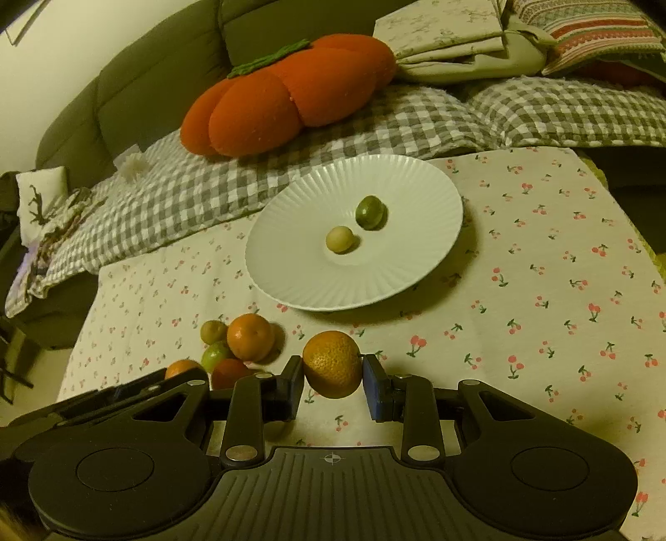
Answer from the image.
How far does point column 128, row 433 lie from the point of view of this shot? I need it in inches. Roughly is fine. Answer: 2in
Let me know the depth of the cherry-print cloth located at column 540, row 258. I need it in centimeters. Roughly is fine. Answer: 23cm
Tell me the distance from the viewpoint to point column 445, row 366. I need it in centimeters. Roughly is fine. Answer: 21cm
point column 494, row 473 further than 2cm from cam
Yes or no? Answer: Yes
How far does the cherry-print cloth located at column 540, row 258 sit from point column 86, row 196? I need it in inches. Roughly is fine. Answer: 48in
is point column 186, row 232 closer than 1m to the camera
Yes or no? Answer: Yes
